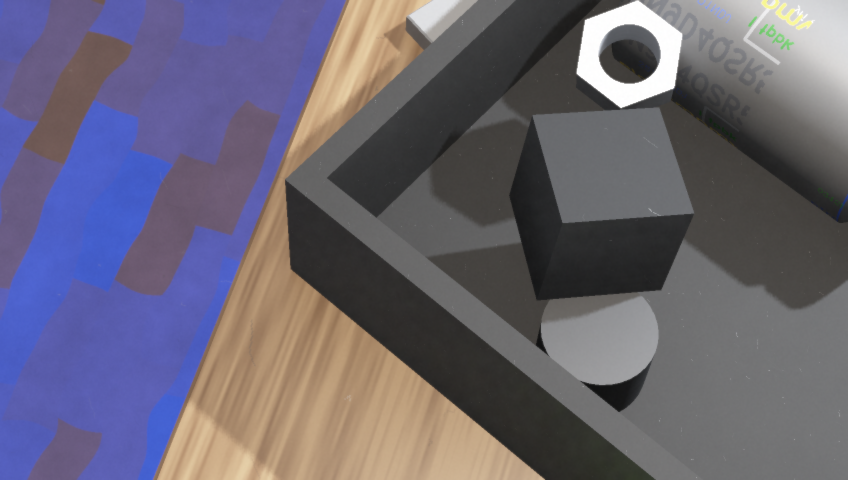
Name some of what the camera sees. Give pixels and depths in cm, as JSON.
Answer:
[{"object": "cube", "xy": [599, 203], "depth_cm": 66.4}]

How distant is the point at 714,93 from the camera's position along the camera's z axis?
2.398 feet

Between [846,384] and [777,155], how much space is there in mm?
97

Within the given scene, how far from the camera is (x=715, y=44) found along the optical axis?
0.723 meters

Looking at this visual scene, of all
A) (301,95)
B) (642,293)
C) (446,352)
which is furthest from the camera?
(301,95)

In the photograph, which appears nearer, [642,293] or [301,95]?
[642,293]

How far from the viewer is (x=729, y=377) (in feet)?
2.388

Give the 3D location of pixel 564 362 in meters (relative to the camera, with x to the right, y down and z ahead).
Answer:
(0.054, 0.047, 0.691)

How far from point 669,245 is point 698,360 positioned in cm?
7.0

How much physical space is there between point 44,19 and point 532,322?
899 millimetres

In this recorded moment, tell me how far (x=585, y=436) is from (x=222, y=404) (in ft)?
0.508

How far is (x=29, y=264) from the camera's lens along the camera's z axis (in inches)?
55.88

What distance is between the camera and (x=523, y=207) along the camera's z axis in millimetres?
706

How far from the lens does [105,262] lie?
1.423 m

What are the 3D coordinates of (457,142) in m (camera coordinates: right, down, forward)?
(0.014, -0.042, 0.774)

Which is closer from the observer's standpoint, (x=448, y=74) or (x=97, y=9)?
(x=448, y=74)

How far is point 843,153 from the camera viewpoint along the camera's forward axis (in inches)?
27.82

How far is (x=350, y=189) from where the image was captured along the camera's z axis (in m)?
0.709
